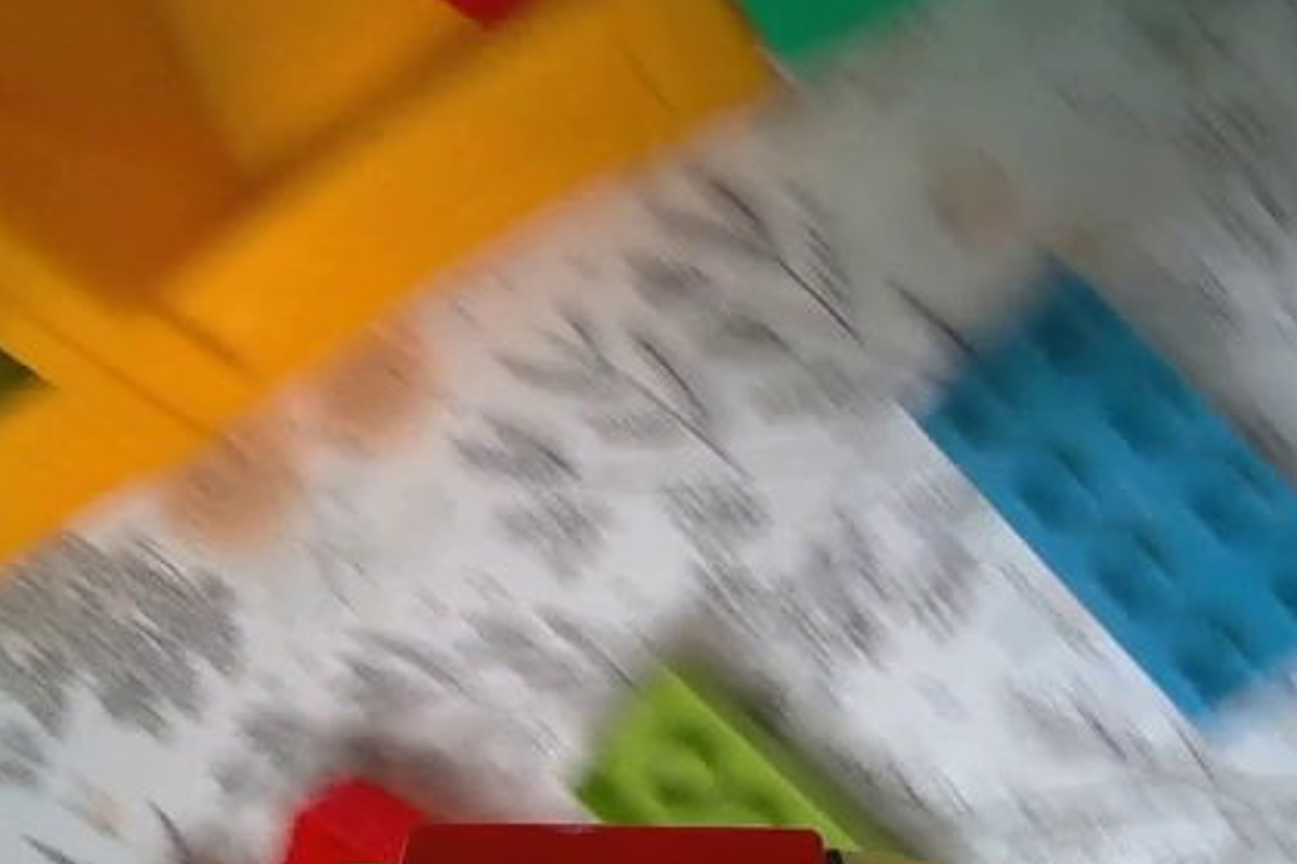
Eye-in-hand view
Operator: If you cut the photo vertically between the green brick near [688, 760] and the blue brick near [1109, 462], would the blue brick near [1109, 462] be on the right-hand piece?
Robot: Yes.
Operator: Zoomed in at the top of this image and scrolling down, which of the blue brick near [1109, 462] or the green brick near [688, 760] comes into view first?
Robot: The blue brick.
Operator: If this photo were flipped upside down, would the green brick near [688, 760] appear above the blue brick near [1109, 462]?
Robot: Yes.
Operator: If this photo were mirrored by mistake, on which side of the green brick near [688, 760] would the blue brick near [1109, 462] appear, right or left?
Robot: Left.
